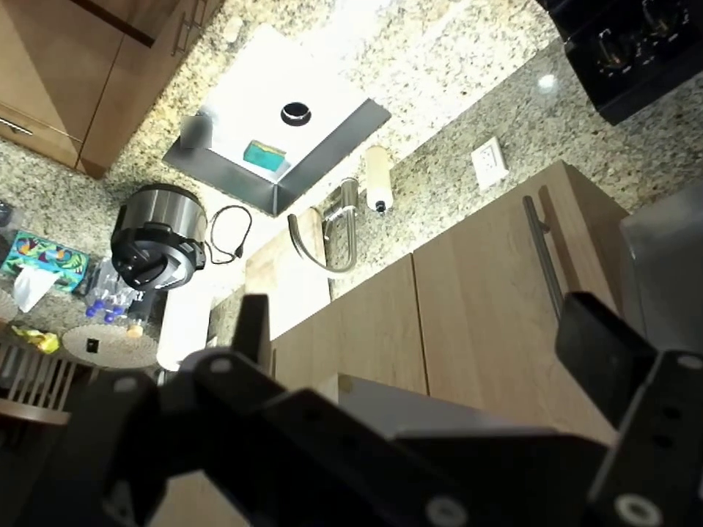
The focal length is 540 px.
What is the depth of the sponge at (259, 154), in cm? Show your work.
True span ~ 11.4 cm
Opposite edges: (246, 149), (281, 162)
Apparent span = sqrt((281 - 246)**2 + (162 - 149)**2) = 37 px
Distance from the camera = focal length * true span / apparent span = 540 * 11.4 / 37 = 166.4 cm
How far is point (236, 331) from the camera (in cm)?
13.2
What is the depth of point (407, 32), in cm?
114.3
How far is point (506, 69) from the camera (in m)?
1.214
